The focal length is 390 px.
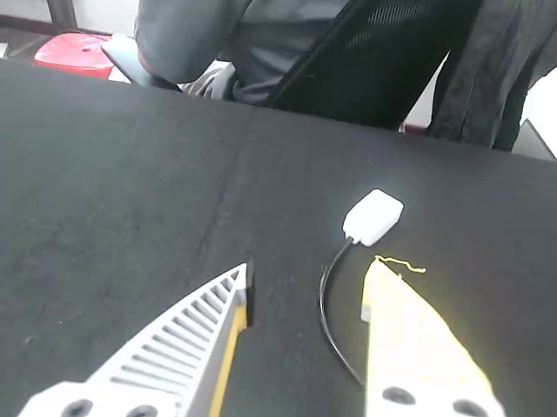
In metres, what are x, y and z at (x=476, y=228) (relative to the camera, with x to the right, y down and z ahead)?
(0.187, 0.023, 0.358)

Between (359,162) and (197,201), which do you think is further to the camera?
(359,162)

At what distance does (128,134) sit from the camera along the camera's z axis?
1.280 ft

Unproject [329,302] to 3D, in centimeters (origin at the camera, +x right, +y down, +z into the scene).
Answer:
(4.2, 7.0, 27.9)

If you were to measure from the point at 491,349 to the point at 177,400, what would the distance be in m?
0.266

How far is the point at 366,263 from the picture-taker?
31.1 cm

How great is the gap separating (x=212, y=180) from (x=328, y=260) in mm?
127

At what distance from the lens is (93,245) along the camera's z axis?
0.288 meters

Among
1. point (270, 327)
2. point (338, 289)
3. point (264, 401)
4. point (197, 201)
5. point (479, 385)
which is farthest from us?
point (197, 201)

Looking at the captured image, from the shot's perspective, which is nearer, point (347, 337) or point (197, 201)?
point (347, 337)

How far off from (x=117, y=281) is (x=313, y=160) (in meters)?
0.220

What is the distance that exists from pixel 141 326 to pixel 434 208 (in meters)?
0.274

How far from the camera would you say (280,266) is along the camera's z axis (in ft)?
0.971

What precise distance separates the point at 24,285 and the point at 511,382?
0.322m

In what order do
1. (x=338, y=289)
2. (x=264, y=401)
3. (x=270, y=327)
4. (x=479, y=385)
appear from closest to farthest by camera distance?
1. (x=479, y=385)
2. (x=264, y=401)
3. (x=270, y=327)
4. (x=338, y=289)

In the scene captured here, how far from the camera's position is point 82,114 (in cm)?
40.4

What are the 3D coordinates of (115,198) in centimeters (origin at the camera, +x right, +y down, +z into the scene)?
(-12.6, -0.4, 32.6)

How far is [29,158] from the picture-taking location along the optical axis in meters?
0.346

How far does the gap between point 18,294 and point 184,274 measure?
104 mm

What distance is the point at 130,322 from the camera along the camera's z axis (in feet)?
0.818

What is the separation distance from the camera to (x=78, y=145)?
14.49 inches

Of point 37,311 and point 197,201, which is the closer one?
point 37,311

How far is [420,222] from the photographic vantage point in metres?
0.354
